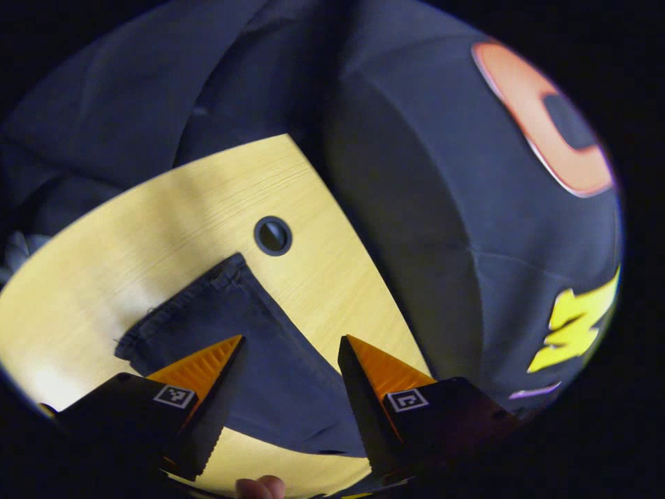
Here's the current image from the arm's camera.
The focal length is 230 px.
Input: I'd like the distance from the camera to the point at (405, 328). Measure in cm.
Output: 45.2
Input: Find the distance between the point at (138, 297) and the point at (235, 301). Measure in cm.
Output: 10.4
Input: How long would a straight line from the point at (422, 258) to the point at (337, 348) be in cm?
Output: 21.3
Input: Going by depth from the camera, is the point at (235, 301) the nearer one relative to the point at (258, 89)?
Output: Yes.
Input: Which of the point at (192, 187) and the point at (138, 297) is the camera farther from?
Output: point at (192, 187)
